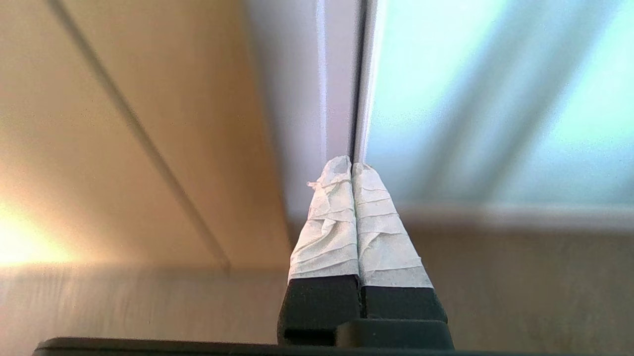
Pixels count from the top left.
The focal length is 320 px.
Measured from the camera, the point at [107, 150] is 43.4 centimeters away.
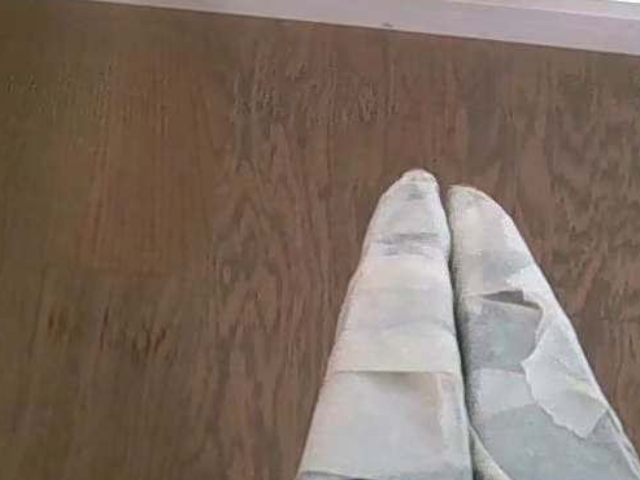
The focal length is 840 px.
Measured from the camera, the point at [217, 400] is 61.4 centimeters away.
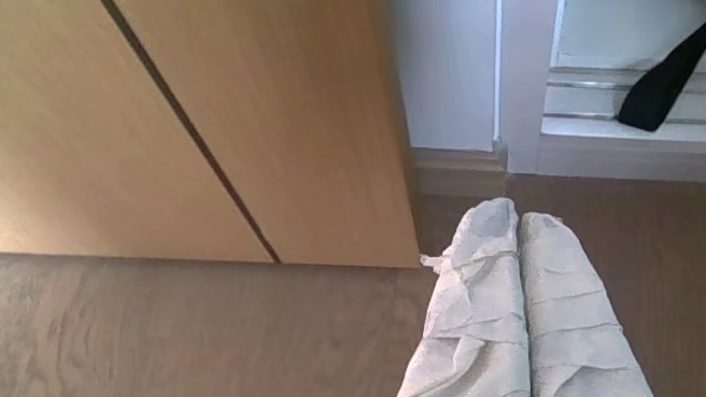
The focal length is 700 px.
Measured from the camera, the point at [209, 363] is 73.3 centimeters away.
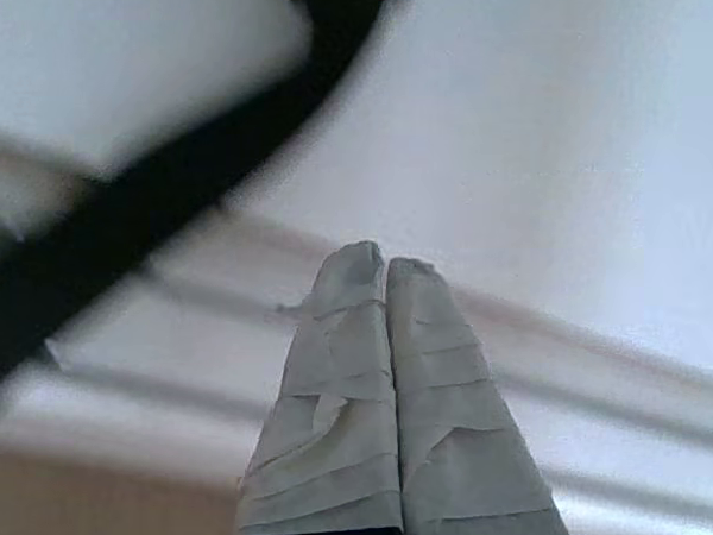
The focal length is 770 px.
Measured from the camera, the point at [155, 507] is 35.2 centimeters away.
